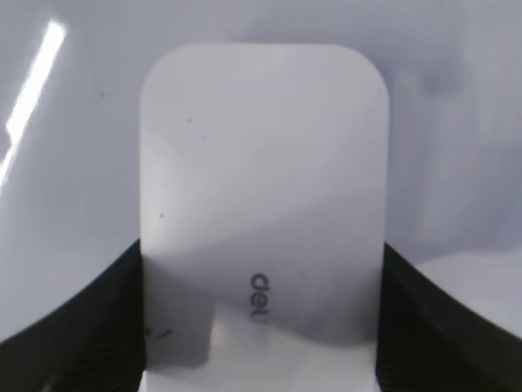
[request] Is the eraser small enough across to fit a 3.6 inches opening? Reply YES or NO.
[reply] YES
